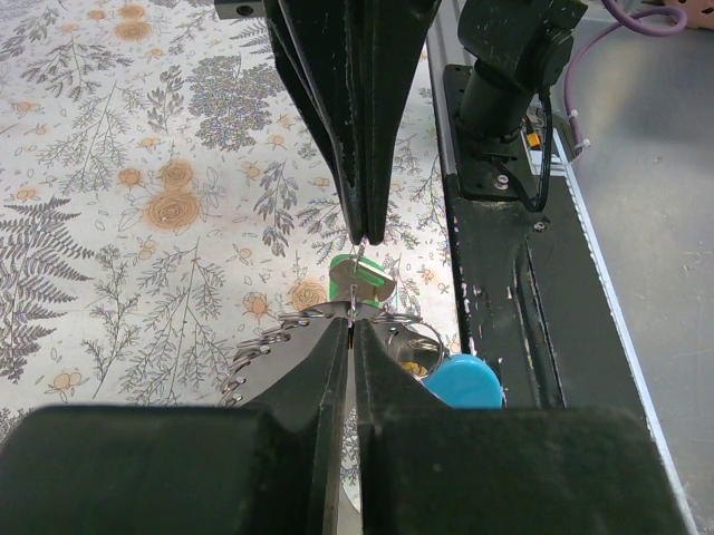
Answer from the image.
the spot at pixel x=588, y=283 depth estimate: 35.3 cm
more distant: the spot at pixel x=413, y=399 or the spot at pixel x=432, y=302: the spot at pixel x=432, y=302
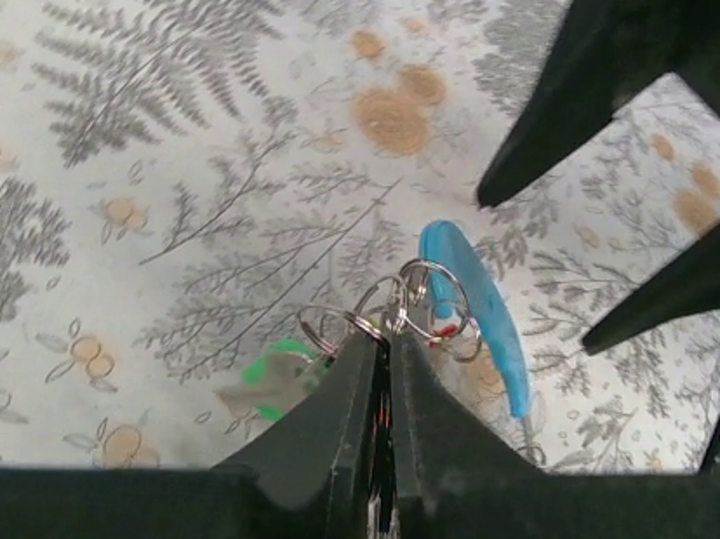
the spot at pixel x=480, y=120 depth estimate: 39.0 cm
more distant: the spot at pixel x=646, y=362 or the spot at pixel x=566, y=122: the spot at pixel x=646, y=362
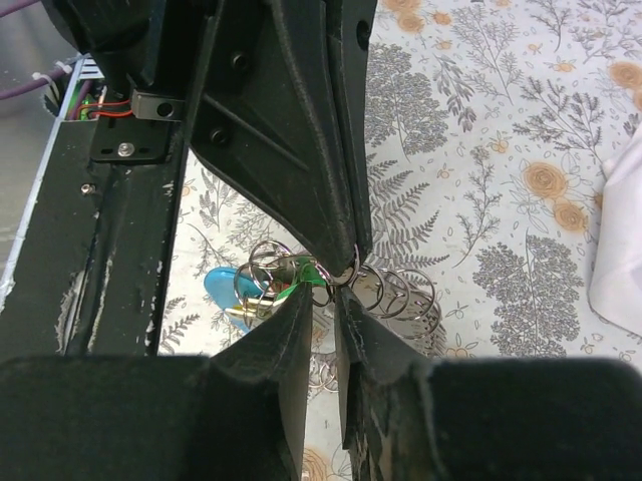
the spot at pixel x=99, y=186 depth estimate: 35.0 cm
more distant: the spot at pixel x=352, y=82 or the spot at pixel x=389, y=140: the spot at pixel x=389, y=140
